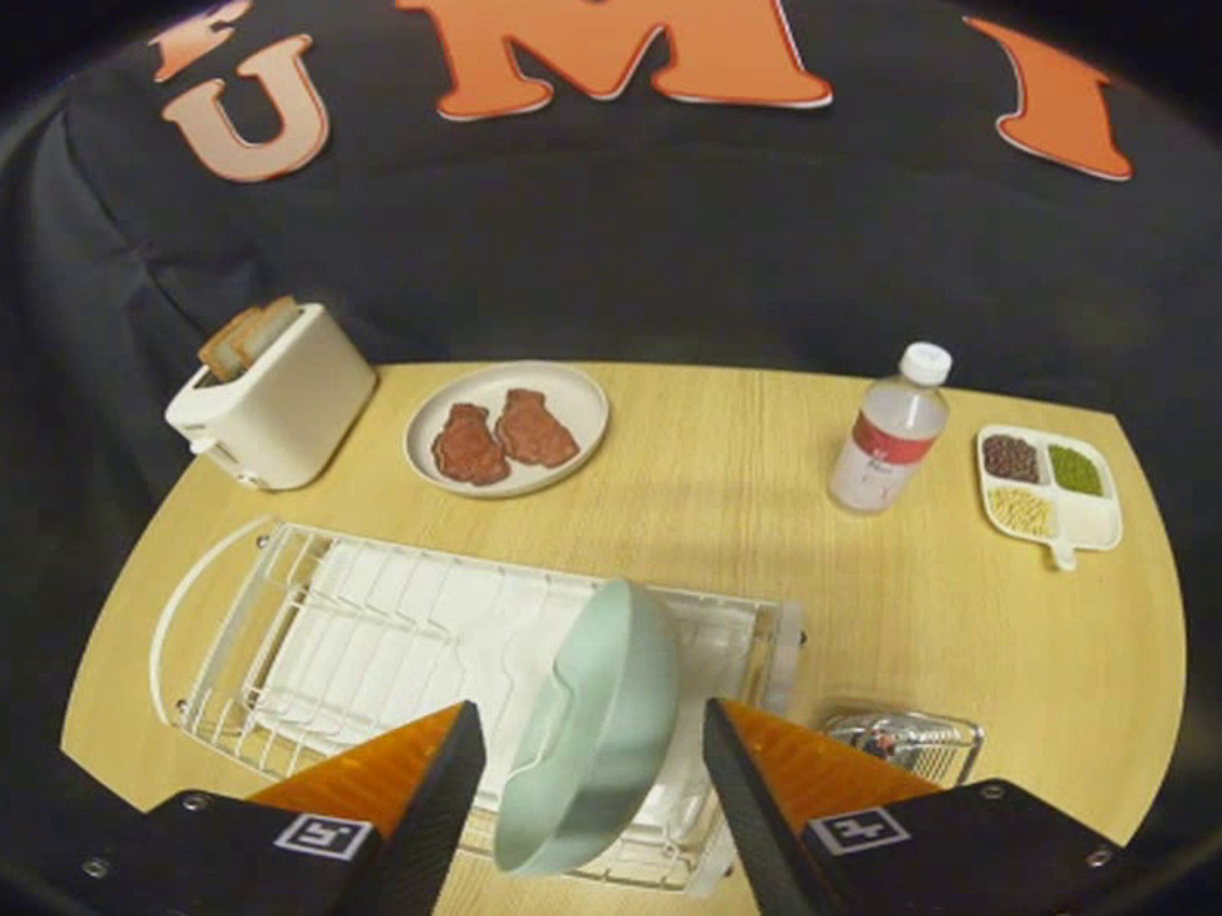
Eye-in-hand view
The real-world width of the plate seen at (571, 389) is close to 19.7 centimetres.
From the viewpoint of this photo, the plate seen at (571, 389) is 52.9 centimetres away.
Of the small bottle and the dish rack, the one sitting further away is the dish rack.
